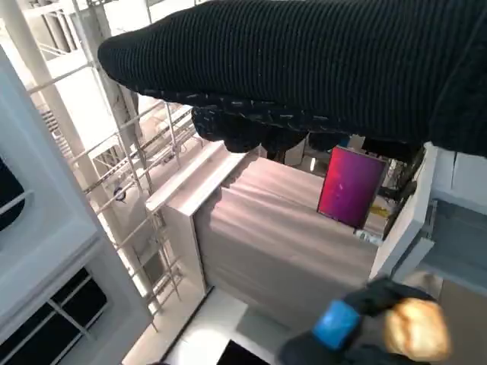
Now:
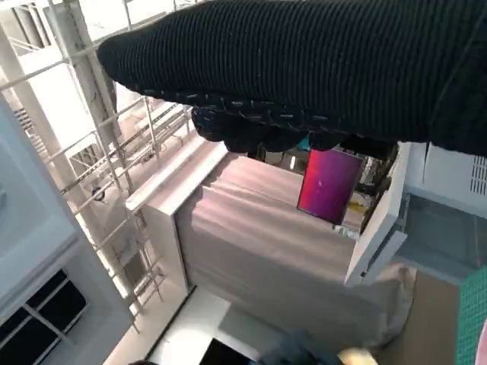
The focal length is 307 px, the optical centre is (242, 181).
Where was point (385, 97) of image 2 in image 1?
on the gripper
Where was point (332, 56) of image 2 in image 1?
on the gripper
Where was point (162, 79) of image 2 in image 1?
on the gripper
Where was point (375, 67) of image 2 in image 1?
on the gripper
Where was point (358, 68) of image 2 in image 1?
on the gripper
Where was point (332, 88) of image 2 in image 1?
on the gripper
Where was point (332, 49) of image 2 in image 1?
on the gripper
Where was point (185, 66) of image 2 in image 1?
on the gripper
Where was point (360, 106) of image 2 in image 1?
on the gripper
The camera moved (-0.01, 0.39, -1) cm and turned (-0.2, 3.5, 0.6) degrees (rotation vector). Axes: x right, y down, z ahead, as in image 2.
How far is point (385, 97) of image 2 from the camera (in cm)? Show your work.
Match in image 1: it moves with the camera, so can't triangulate
Depth by eye ≈ 6.2 cm
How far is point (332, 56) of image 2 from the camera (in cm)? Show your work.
Match in image 1: it moves with the camera, so can't triangulate
Depth by eye ≈ 6.4 cm
